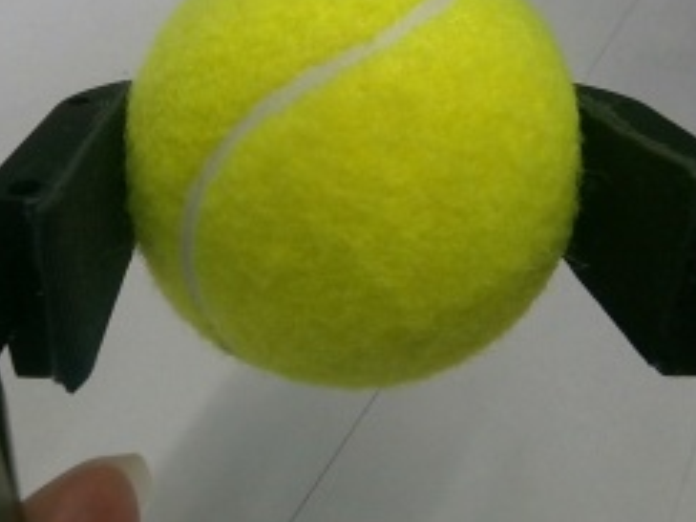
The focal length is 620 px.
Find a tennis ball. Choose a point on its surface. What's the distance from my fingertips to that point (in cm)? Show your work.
Where the fingertips would meet: pixel (330, 153), depth ~ 10.8 cm
Tennis ball: pixel (350, 116), depth ~ 7.6 cm
Ahead = object depth - fingertip depth = 7.6 - 10.8 = -3.2 cm
Right of the fingertips ~ 0.1 cm
Down from the fingertips ~ -0.3 cm
Straight-line distance = sqrt(ahead**2 + right**2 + down**2) = sqrt((-3.2)**2 + 0.1**2 + (-0.3)**2) = 3.2 cm
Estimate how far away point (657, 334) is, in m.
0.084
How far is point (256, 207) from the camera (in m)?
0.080
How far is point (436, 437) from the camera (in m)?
0.188
